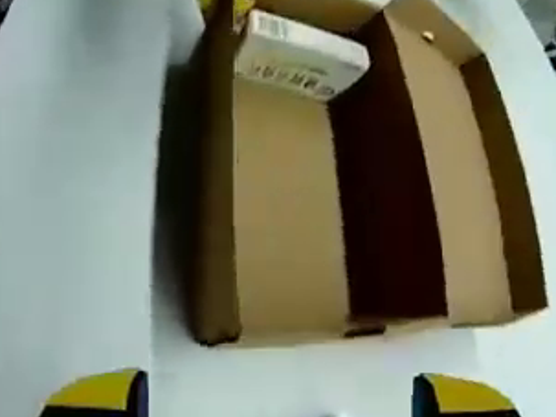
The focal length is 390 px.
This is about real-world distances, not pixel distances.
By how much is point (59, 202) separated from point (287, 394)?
22.2 centimetres

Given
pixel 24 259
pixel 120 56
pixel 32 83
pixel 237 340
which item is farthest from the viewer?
pixel 120 56

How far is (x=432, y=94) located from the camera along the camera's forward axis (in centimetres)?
33.2

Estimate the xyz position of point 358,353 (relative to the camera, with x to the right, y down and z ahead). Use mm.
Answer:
(69, 123, 308)

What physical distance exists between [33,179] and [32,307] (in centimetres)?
9.4

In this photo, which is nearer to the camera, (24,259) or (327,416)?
(24,259)

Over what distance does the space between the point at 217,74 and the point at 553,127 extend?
30.28 inches

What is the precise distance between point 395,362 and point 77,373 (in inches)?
10.36

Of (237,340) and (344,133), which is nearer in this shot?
(237,340)

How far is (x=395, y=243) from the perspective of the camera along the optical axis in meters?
0.301

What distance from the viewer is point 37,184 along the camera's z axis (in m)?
0.244

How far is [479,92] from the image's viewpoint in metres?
0.393

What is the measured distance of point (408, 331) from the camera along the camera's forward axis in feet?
0.793

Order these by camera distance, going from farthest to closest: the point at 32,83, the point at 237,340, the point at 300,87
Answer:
1. the point at 300,87
2. the point at 32,83
3. the point at 237,340

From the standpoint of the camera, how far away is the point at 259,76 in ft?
1.118

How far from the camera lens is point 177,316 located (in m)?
0.259

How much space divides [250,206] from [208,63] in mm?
125

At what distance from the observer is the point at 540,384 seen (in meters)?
0.406

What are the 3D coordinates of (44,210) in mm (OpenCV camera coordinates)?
(-167, 2, 241)

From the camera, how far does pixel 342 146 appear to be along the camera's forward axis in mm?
369

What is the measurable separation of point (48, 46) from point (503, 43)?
2.827ft

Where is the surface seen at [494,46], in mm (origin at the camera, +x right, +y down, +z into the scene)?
(455, -335, 665)

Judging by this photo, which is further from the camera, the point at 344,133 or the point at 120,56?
the point at 344,133
